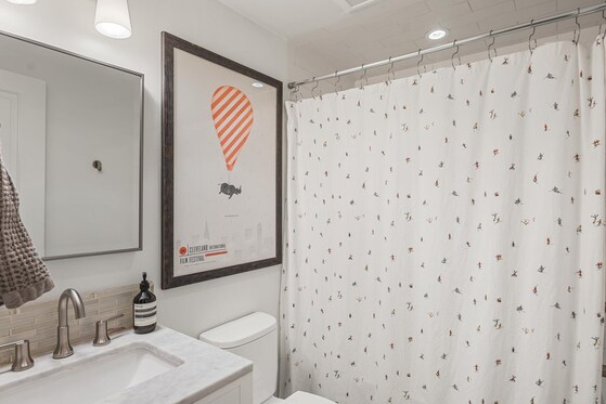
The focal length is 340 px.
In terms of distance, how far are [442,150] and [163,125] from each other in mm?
1268

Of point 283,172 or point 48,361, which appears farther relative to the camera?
point 283,172

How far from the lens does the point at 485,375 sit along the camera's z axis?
144 centimetres

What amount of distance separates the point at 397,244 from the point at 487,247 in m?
0.41

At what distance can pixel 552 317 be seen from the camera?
51.6 inches

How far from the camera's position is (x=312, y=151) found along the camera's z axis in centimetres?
205

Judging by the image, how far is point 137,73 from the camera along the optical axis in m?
1.41

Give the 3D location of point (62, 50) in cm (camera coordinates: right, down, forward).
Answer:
(-85, -54, 123)

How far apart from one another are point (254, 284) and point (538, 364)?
4.55ft

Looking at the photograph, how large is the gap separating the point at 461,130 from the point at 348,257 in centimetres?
87

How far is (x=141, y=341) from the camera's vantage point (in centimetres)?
129

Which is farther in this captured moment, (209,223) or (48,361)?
(209,223)

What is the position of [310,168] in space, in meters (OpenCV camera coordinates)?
(0.05, -0.20, 2.05)

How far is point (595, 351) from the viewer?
1.21 metres

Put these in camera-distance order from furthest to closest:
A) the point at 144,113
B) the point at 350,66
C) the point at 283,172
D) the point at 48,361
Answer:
the point at 350,66 > the point at 283,172 > the point at 144,113 > the point at 48,361

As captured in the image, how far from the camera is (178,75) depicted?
5.13ft

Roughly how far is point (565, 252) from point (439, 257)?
48 cm

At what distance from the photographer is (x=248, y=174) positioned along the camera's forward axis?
1889mm

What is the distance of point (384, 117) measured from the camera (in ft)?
5.81

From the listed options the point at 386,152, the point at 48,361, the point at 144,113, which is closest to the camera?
the point at 48,361

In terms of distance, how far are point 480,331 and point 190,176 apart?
148 cm

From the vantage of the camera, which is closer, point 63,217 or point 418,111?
point 63,217

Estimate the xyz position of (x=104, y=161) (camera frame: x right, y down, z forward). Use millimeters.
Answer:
(-760, -154, 1323)
